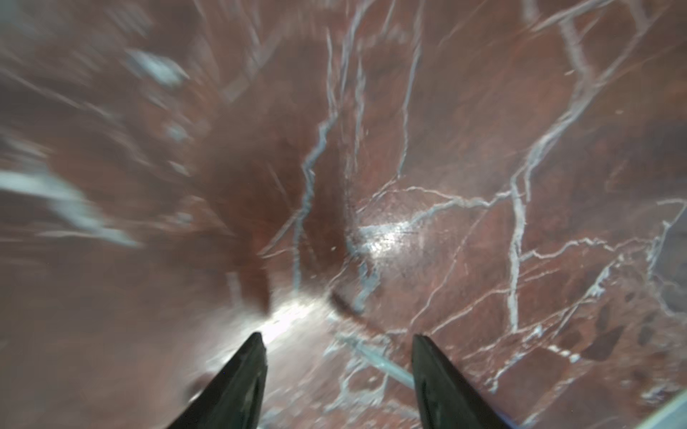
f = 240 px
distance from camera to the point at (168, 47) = 8 centimeters
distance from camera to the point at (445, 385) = 7 centimeters
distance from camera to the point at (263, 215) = 10 centimeters
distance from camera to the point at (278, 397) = 12 centimeters
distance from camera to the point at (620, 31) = 10 centimeters
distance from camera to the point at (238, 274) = 10 centimeters
